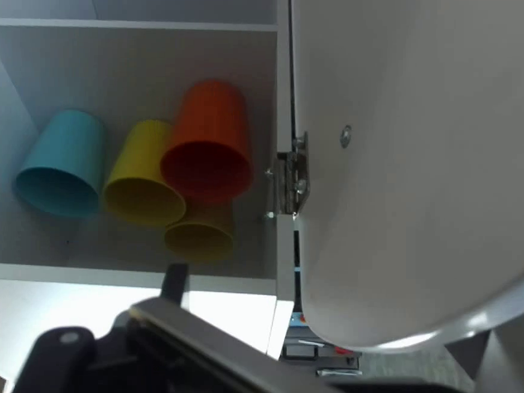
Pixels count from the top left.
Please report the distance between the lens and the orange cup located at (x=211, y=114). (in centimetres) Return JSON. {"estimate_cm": 36}
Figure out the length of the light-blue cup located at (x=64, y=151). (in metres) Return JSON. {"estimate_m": 0.10}
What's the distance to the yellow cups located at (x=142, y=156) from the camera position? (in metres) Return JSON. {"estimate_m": 0.40}
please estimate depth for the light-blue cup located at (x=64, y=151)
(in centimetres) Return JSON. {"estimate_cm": 39}
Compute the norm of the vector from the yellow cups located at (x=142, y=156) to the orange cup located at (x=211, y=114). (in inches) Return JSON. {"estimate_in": 3}
